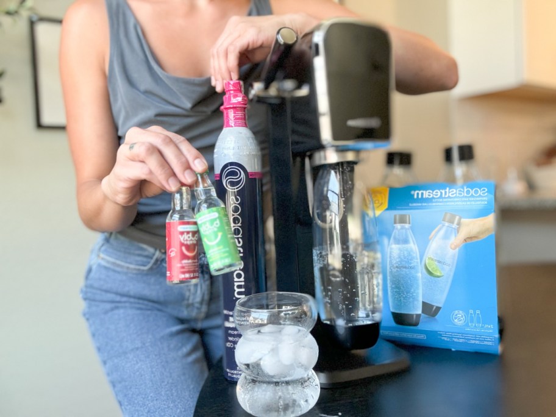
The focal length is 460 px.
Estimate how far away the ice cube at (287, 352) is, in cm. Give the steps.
Edges: (286, 342), (286, 365)
Real size ≈ 2.4 cm
Size in the image = 365 - 342 = 23 px
Depth = focal length × real size / size in the image = 460 × 2.4 / 23 = 48.0 cm
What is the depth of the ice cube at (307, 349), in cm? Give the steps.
Edges: (309, 333), (309, 369)
Real size ≈ 3.9 cm
Size in the image = 369 - 333 = 36 px
Depth = focal length × real size / size in the image = 460 × 3.9 / 36 = 49.8 cm
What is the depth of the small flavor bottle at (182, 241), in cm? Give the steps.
Edges: (183, 186), (182, 283)
Real size ≈ 10.8 cm
Size in the image = √((183 - 182)² + (283 - 186)²) = 97 px
Depth = focal length × real size / size in the image = 460 × 10.8 / 97 = 51.2 cm
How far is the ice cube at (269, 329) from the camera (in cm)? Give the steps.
Edges: (259, 328), (282, 328)
Real size ≈ 2.5 cm
Size in the image = 282 - 259 = 23 px
Depth = focal length × real size / size in the image = 460 × 2.5 / 23 = 50.0 cm
